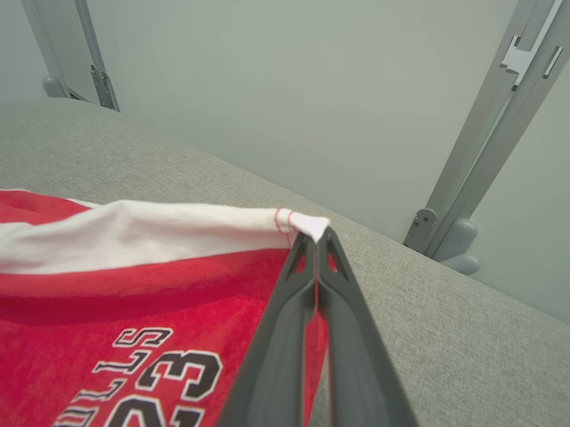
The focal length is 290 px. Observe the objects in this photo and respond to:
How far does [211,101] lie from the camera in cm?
63.3

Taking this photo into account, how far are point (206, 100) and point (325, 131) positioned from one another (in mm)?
291

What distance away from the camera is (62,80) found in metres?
0.751

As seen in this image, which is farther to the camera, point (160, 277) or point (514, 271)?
point (514, 271)

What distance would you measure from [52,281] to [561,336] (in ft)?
1.097

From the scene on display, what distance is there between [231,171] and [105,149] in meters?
0.135

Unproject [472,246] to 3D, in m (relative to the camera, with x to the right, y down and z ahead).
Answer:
(0.307, 0.054, 0.455)

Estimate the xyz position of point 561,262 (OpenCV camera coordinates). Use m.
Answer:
(0.389, 0.069, 0.375)

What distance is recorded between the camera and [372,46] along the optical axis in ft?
1.262

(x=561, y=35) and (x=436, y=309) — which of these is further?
(x=561, y=35)

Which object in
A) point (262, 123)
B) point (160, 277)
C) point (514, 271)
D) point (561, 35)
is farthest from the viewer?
point (262, 123)

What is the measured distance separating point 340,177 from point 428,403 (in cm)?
43.5

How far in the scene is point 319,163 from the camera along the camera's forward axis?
55.3cm

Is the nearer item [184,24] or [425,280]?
[425,280]

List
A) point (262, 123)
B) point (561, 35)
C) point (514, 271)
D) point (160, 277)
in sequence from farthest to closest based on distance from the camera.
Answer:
1. point (262, 123)
2. point (514, 271)
3. point (561, 35)
4. point (160, 277)

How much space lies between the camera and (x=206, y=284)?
0.173m

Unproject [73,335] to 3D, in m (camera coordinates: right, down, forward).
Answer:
(-0.118, 0.068, 0.167)

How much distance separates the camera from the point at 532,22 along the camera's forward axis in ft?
0.898

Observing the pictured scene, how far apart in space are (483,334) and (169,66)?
28.75 inches

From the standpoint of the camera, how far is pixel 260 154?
0.634 m

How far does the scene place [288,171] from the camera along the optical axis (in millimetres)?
611

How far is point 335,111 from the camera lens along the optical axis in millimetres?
475

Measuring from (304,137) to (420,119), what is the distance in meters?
0.210
